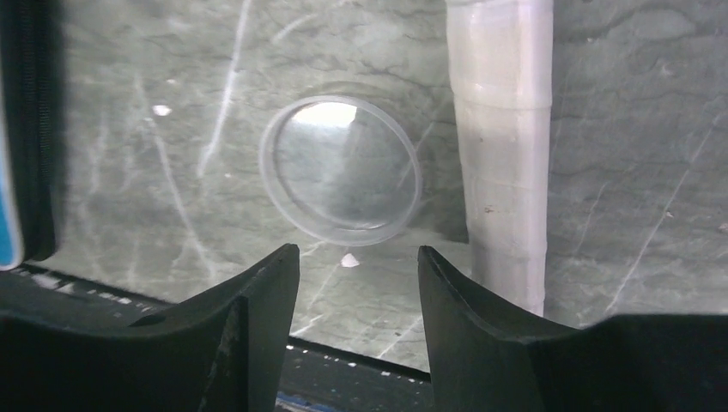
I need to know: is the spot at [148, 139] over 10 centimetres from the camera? yes
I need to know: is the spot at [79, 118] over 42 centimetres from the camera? no
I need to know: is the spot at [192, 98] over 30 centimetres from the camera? no
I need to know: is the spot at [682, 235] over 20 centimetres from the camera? no
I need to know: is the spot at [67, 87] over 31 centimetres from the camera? no
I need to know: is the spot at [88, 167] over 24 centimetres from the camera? no
